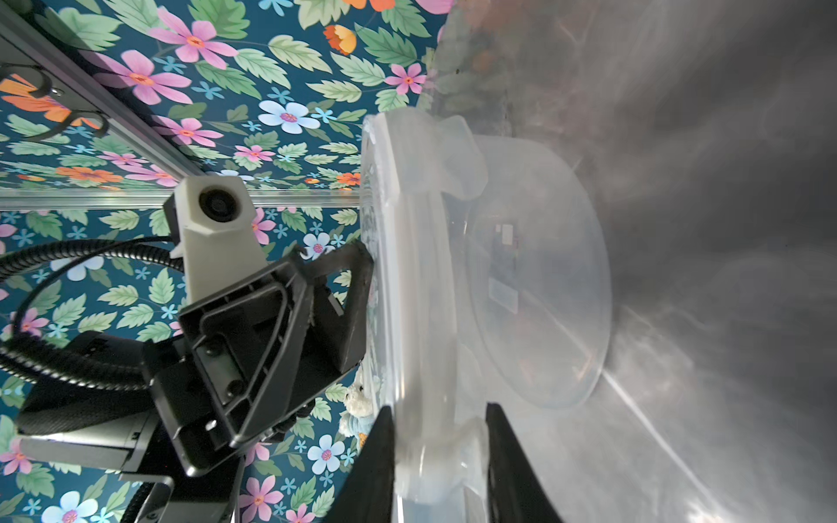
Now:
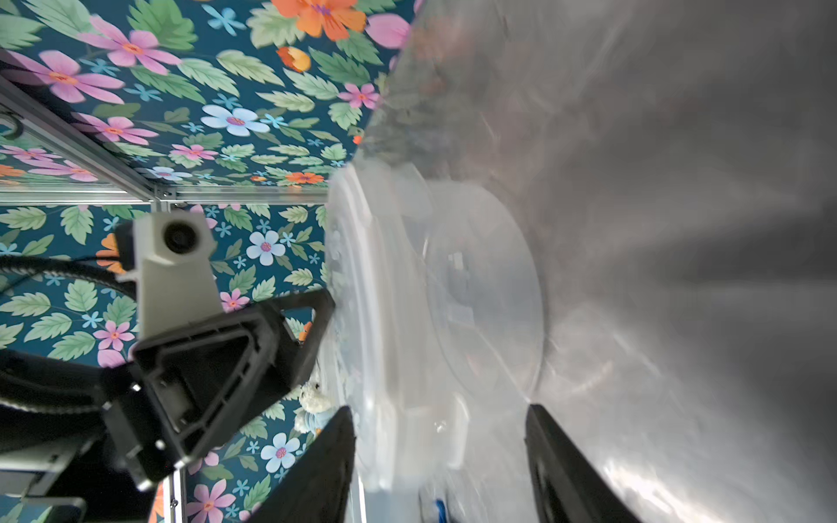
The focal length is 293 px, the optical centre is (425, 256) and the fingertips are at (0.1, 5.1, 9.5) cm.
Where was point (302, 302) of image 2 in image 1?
[337, 261]
